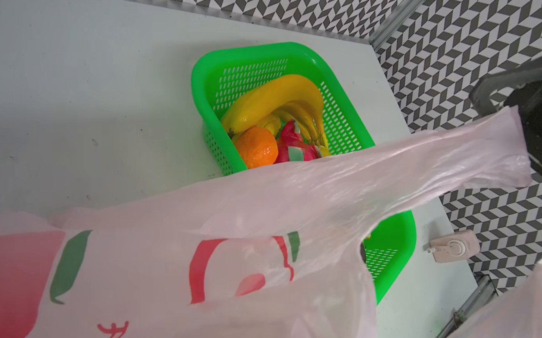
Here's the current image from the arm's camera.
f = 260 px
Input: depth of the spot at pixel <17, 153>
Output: 11.9 inches
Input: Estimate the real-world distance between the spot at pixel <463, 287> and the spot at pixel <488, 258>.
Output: 5.6 inches
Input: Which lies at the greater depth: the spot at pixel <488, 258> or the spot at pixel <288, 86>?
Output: The spot at pixel <488, 258>
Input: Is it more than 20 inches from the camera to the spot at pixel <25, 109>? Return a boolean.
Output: False
